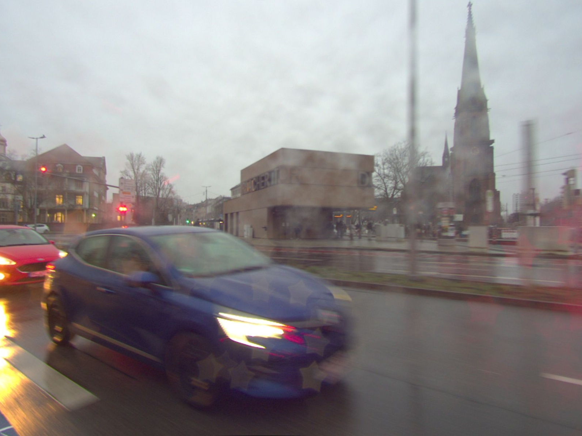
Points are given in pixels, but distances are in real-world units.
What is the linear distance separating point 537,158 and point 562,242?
12589 mm

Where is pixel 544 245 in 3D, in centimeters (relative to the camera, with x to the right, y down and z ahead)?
(1161, 124, 1765)

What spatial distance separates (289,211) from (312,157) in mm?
5623

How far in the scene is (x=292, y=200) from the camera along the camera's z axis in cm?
3022

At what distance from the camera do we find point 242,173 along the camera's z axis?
4087 centimetres

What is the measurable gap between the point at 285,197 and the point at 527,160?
75.4ft

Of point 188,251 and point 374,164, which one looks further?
point 374,164

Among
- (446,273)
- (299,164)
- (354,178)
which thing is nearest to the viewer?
(446,273)

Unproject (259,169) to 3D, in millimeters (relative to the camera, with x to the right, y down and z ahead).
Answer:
(-3177, -4662, 35524)

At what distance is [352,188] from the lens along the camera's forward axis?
107ft

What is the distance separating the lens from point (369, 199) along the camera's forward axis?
33171mm

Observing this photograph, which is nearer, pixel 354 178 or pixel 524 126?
pixel 524 126

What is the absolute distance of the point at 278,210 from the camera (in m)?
33.6

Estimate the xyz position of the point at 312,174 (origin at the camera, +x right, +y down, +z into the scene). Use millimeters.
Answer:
(1795, -3575, 31079)

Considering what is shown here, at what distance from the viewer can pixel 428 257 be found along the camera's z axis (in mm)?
16513

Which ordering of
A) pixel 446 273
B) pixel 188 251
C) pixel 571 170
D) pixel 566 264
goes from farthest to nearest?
1. pixel 571 170
2. pixel 566 264
3. pixel 446 273
4. pixel 188 251

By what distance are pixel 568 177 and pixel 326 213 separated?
61.9 ft

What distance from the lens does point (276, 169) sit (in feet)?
102

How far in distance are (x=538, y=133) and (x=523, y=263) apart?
12.8 m

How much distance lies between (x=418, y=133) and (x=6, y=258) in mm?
9577

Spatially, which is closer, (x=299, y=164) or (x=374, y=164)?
(x=299, y=164)

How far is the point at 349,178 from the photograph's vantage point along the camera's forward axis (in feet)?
106

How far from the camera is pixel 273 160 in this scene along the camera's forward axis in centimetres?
3171
